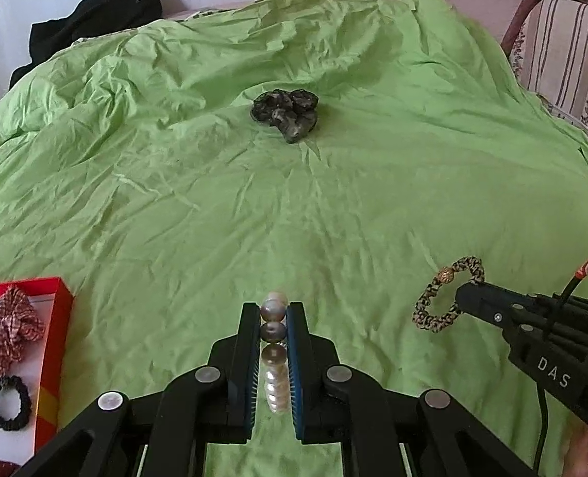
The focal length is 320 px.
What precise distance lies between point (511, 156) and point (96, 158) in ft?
2.142

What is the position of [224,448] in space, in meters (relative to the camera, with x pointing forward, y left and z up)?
(0.171, 0.043, -0.138)

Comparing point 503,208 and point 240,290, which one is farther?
point 503,208

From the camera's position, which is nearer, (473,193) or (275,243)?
(275,243)

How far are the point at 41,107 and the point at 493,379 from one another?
795 millimetres

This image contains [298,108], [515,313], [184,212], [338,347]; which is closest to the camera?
[515,313]

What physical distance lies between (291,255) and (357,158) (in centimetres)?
18.0

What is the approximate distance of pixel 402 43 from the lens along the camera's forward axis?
0.493 m

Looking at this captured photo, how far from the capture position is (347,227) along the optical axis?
0.312 metres

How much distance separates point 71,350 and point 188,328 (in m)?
0.112

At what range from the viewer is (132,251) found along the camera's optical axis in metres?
0.292

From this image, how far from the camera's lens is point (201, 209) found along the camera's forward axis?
1.099 ft

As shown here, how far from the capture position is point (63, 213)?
1.109 feet

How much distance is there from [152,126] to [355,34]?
1.309 feet

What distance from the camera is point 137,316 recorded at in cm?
24.0

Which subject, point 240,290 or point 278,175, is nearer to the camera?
point 240,290

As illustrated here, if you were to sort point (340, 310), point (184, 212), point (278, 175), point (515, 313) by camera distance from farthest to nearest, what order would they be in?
1. point (278, 175)
2. point (184, 212)
3. point (340, 310)
4. point (515, 313)

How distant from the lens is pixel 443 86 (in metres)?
0.442

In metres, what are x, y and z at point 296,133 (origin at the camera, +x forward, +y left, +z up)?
(0.420, -0.004, 0.145)

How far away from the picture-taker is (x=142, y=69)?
0.442 m

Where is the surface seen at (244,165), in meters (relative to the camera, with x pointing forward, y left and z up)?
(0.389, 0.062, 0.092)

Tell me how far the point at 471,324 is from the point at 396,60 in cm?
48.6

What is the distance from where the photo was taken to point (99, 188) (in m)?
0.374
